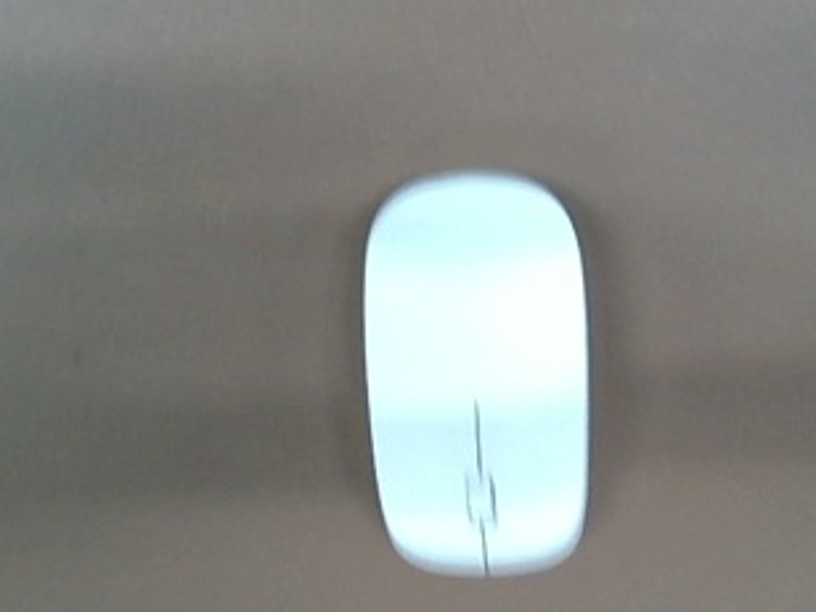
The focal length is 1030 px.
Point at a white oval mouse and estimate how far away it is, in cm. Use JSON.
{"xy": [475, 274], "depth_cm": 27.2}
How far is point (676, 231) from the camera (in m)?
0.277
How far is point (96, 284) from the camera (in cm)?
28.6
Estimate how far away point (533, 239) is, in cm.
27.1
